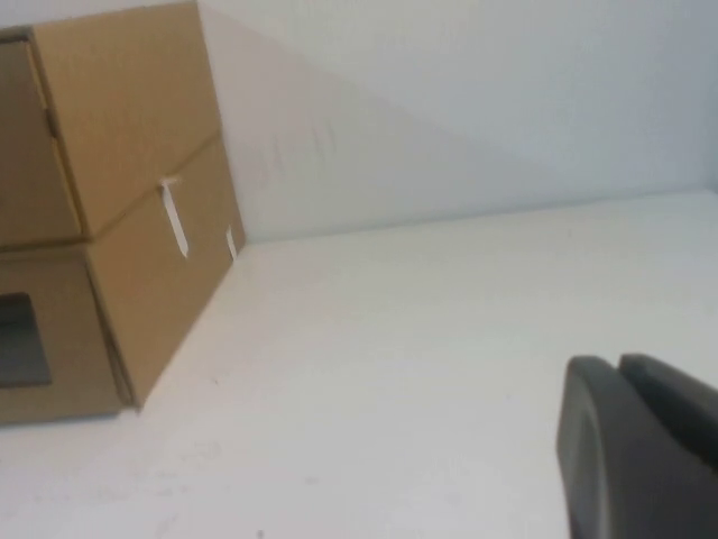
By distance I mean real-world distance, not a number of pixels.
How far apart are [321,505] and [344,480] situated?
0.03 meters

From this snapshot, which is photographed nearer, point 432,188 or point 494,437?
point 494,437

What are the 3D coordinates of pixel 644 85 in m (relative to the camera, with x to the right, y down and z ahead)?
(0.321, -0.209, 0.747)

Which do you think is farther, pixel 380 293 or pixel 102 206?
pixel 380 293

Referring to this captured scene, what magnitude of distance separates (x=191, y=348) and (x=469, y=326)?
0.24m

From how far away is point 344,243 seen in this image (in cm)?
80.6

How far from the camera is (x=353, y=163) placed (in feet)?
2.64

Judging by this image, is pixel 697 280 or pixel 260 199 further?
pixel 260 199

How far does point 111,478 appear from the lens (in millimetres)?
441

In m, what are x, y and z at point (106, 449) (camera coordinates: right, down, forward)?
(-0.169, 0.120, 0.475)

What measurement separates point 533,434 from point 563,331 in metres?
0.14

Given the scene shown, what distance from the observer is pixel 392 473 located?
0.41 m

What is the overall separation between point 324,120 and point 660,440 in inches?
28.77

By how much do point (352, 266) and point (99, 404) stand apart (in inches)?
12.37

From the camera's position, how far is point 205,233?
704 millimetres

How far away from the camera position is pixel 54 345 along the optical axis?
1.605ft

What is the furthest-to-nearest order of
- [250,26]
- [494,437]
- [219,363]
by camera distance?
[250,26], [219,363], [494,437]

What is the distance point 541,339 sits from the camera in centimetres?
53.4

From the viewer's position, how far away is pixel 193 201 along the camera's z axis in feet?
2.21

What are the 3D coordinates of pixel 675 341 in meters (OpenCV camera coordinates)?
(0.240, 0.048, 0.504)

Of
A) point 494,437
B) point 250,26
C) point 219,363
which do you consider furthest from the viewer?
point 250,26

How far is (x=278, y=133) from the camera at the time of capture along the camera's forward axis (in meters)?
0.79

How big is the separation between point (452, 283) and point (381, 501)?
0.31m
